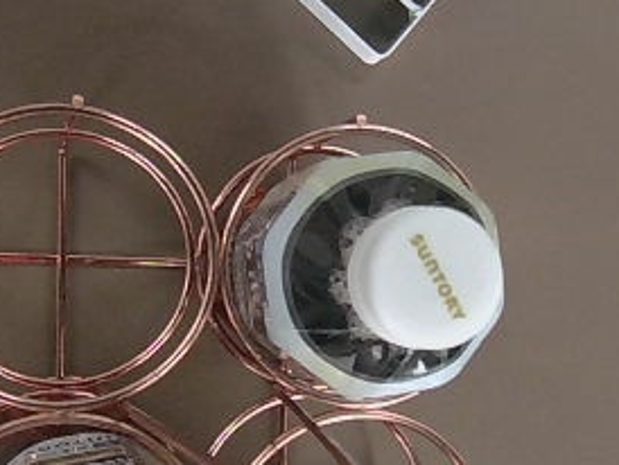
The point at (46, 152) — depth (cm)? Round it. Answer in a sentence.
In camera coordinates, the point at (46, 152) has a depth of 41 cm.
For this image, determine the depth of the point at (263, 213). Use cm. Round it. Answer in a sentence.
Along the camera's viewing axis, the point at (263, 213) is 29 cm out.
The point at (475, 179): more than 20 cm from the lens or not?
yes
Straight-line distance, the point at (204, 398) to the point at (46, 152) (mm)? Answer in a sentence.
Measured in 3D, the distance from the point at (204, 398) to the point at (46, 152) is 114 mm.
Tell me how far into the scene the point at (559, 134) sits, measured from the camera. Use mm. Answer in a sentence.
The point at (559, 134) has a depth from the camera of 462 mm.
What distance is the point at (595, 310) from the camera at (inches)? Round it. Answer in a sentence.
The camera is separated from the point at (595, 310) by 18 in.
